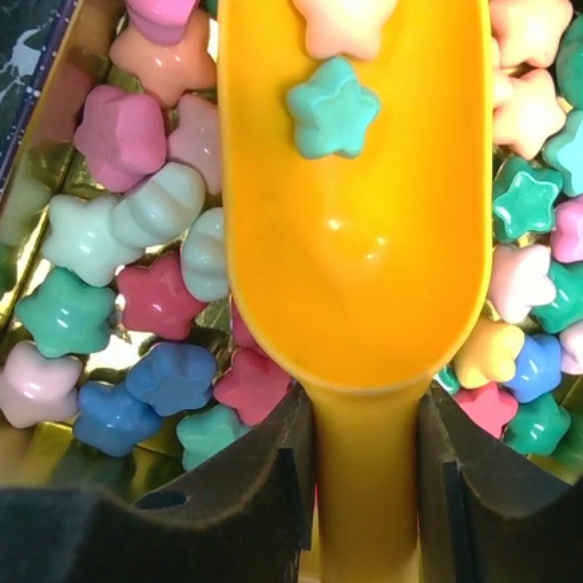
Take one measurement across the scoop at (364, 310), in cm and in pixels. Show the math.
Physical size ≈ 5.3 cm
Edge pixels: (241, 310), (479, 310)
Apparent size = 479 − 241 = 238 px
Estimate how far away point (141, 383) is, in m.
0.154
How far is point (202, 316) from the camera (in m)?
0.160
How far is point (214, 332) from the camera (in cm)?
16.3
